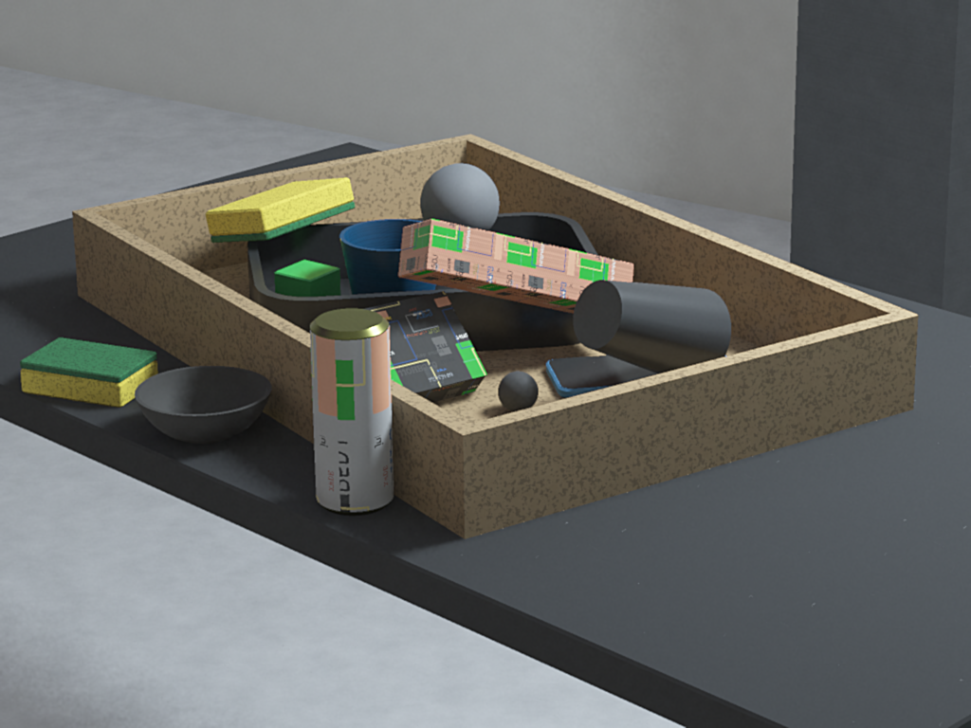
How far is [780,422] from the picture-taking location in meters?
1.849

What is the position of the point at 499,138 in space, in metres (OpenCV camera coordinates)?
(0.027, -0.443, 5.068)

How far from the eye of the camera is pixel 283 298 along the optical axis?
201.0 cm

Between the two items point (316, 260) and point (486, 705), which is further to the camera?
point (486, 705)

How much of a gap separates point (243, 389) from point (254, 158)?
10.710 ft

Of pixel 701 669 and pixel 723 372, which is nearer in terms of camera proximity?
pixel 701 669

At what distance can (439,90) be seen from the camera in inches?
201.63

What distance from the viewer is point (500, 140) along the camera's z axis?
16.626 ft

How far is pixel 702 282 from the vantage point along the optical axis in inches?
82.22

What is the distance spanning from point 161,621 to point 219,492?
4.750 ft

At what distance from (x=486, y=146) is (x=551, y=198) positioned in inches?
4.28

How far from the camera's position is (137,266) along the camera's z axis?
2.070 metres

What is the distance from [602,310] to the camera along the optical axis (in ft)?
6.152

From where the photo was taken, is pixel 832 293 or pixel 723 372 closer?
pixel 723 372

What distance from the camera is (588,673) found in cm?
158.3

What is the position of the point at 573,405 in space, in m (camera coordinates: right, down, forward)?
(0.059, 0.028, 1.738)

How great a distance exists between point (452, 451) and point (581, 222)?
551 mm
